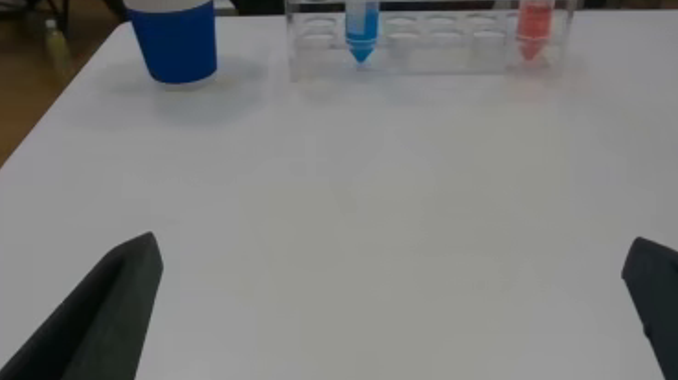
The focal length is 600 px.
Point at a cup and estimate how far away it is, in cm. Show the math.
Pixel: (166, 30)
Opposite edges: (130, 21), (213, 19)
Size in the image = √((213 - 130)² + (21 - 19)²) = 83 px
Actual size ≈ 6.4 cm
Depth = focal length × actual size / size in the image = 600 × 6.4 / 83 = 46.3 cm
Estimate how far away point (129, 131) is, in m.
0.45
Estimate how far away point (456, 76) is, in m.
0.52
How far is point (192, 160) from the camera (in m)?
0.42
